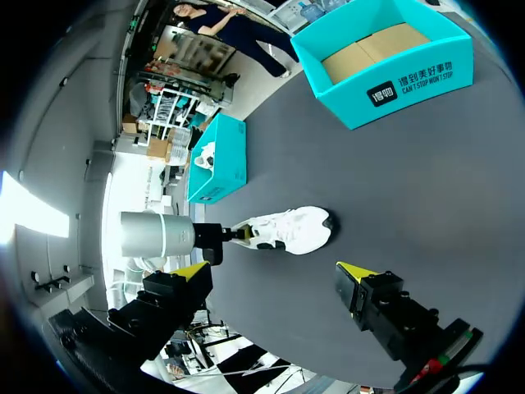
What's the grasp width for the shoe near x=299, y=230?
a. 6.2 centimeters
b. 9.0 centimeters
b.
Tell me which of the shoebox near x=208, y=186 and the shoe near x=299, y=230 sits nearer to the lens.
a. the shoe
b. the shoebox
a.
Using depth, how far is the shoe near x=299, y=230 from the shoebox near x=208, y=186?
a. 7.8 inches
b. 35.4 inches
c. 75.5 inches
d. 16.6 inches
d.
